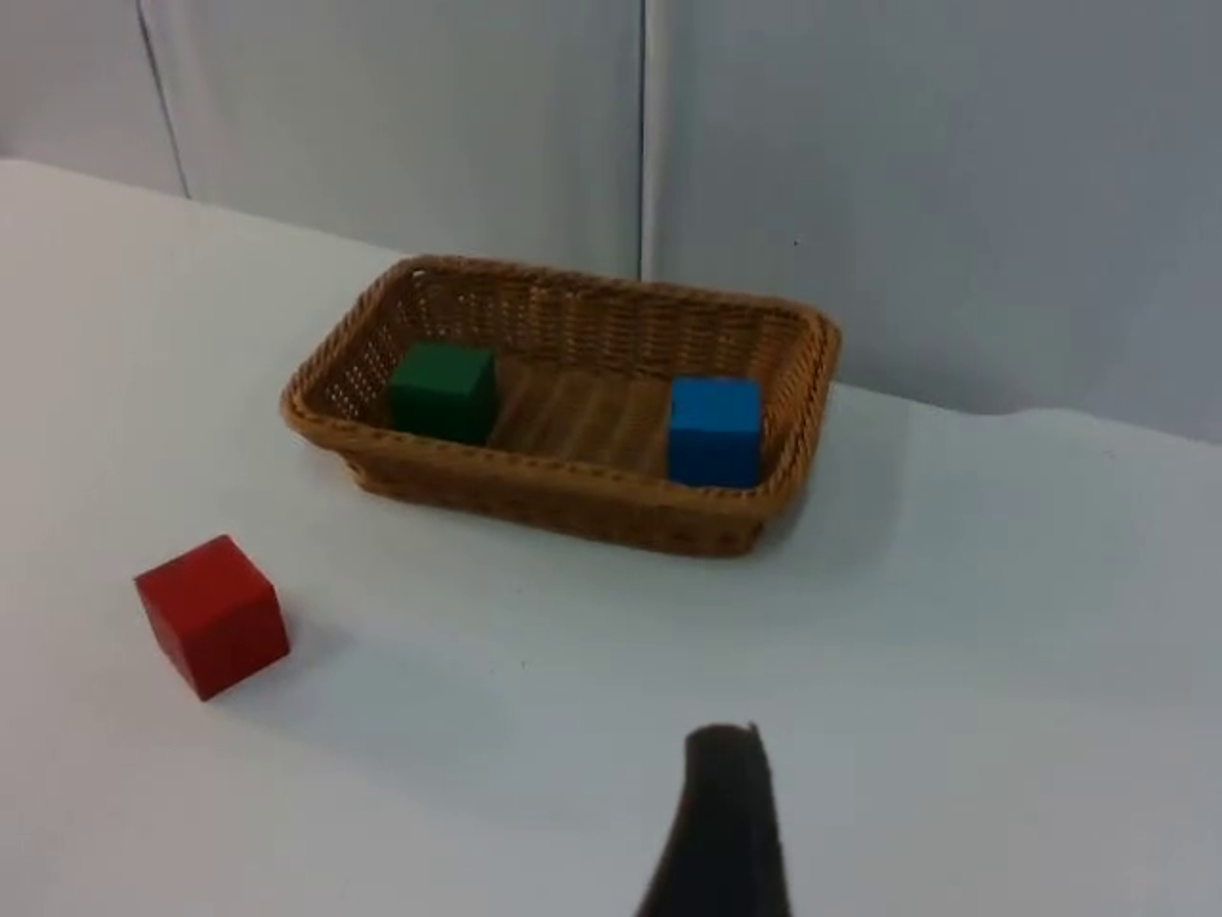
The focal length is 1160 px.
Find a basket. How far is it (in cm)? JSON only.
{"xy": [592, 348], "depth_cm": 74.9}
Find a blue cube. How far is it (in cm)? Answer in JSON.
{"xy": [715, 411], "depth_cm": 63.4}
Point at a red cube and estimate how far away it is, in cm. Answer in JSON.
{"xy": [210, 602], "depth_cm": 55.0}
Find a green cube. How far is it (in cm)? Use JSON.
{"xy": [443, 386], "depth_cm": 65.5}
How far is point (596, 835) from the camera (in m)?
0.511
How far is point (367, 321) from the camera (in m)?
0.709
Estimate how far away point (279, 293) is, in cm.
84.8
